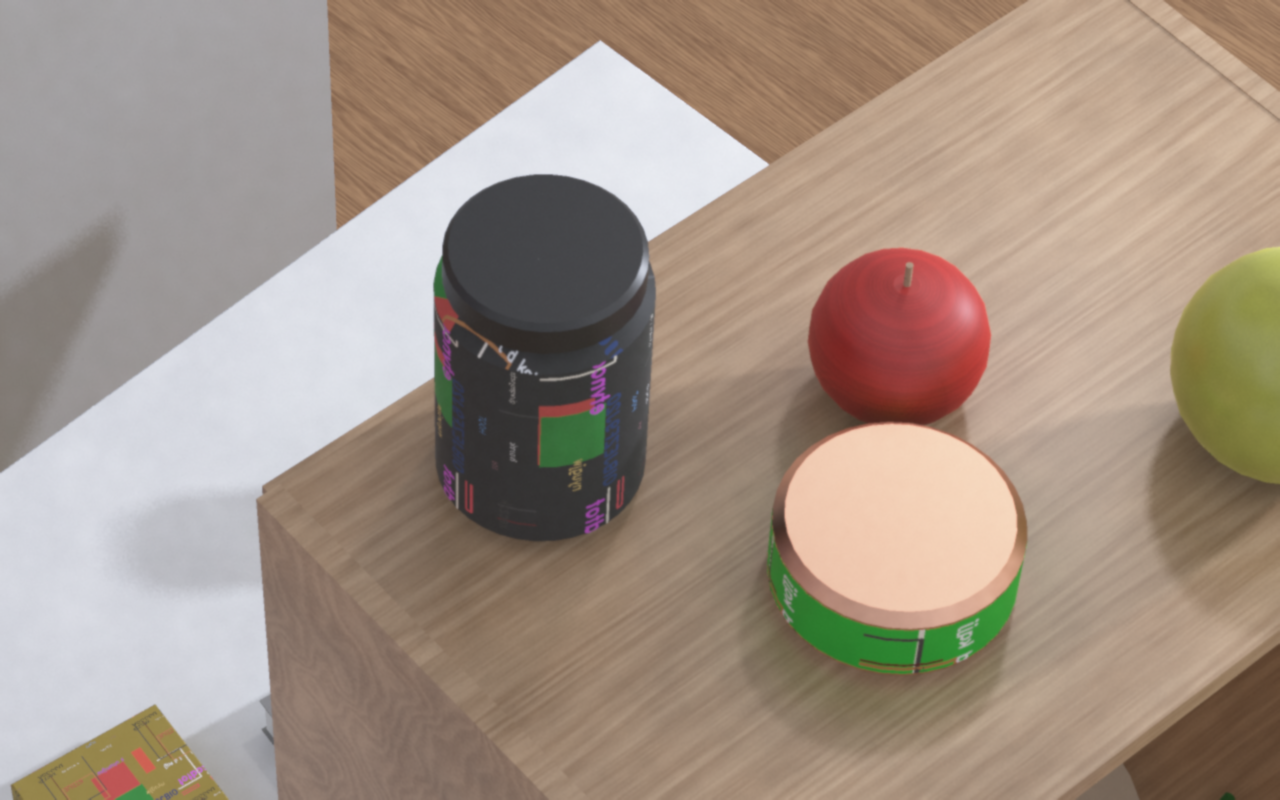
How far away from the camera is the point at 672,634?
4.128 ft

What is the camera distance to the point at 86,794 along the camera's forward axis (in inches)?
69.91

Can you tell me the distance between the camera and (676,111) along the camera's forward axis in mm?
2090

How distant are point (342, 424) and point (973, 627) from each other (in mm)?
759

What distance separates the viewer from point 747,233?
136.9 cm

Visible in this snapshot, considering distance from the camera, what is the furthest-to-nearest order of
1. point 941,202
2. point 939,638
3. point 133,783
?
1. point 133,783
2. point 941,202
3. point 939,638

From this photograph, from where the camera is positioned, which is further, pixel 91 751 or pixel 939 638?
pixel 91 751

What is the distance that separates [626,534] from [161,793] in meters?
0.56

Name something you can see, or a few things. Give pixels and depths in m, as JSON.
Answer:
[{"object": "jar", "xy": [542, 357], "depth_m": 1.201}]

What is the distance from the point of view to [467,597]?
49.79 inches

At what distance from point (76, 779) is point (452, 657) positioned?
0.58 m

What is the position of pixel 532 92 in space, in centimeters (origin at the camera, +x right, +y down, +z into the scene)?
(-6.0, -17.1, 209.5)

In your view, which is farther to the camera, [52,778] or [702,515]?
[52,778]

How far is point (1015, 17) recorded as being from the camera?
1441 millimetres

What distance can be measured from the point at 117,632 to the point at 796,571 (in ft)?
2.30

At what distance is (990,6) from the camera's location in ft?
11.07

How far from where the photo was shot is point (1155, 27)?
144.0 cm

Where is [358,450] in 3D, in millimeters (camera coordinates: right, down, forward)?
(-97, 17, 1301)
